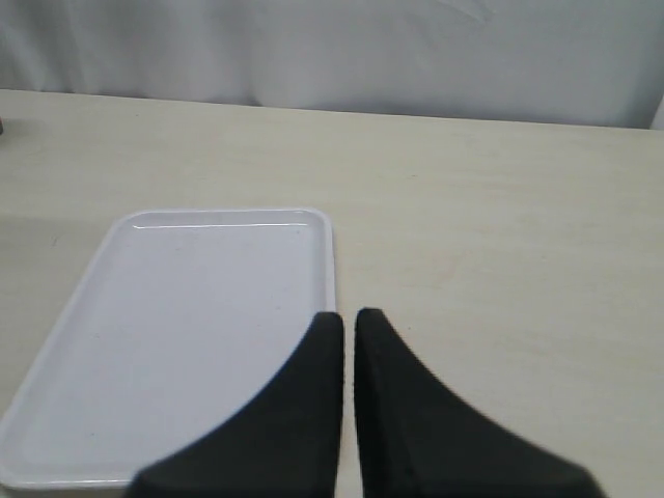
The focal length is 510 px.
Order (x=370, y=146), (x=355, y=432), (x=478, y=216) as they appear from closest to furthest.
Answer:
1. (x=355, y=432)
2. (x=478, y=216)
3. (x=370, y=146)

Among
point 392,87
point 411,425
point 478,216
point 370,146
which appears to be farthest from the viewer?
point 392,87

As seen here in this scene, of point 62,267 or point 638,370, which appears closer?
point 638,370

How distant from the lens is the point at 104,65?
755mm

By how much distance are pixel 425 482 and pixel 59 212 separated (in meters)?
0.537

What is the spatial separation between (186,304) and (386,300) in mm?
157

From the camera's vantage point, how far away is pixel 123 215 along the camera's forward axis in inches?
19.79

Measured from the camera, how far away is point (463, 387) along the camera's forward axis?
0.335 m

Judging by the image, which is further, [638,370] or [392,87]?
[392,87]

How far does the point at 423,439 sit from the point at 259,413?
0.91 inches

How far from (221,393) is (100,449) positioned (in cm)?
7.5

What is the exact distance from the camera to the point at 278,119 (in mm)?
701

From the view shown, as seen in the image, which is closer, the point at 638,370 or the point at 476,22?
the point at 638,370

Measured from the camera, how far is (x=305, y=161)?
23.57 inches

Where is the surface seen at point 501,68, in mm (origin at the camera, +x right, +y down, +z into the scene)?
(223, -208, 672)

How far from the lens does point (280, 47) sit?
700 millimetres

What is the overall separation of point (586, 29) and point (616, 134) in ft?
0.445

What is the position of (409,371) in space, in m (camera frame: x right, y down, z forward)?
(0.013, 0.024, 0.086)

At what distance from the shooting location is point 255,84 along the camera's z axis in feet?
2.415

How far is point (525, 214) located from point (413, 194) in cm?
11.1

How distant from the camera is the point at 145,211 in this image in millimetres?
494

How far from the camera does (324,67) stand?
70.9 centimetres

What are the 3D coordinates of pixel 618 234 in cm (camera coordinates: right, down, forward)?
(26.4, 0.6, 47.3)
